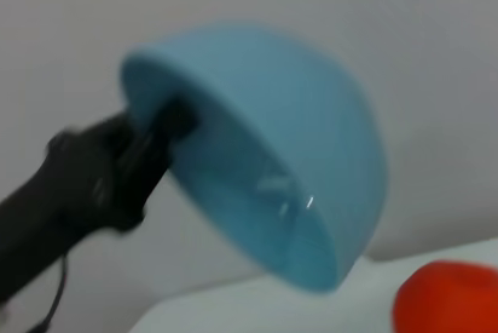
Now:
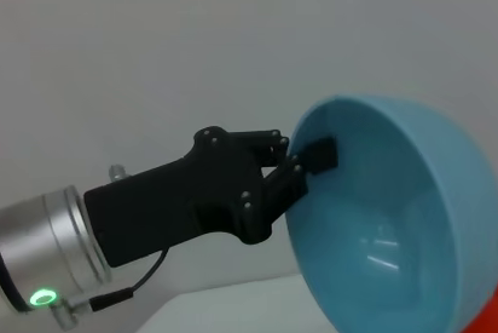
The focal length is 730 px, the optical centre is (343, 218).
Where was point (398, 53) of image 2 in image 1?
[361, 38]
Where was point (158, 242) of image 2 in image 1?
moved
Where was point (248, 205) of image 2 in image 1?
moved
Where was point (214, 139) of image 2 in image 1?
moved
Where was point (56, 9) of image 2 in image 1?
[2, 15]
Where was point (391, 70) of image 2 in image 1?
[355, 56]
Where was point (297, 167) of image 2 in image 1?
moved
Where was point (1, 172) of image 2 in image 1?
out of view
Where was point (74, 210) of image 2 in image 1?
moved
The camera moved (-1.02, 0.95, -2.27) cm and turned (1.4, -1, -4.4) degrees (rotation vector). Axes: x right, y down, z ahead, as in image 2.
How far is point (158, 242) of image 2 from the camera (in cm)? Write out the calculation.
Same point in image 1: it moved, so can't triangulate
Estimated depth ≈ 40.7 cm
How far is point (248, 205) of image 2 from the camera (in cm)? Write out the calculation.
Same point in image 1: it moved, so can't triangulate
Estimated depth ≈ 39.9 cm
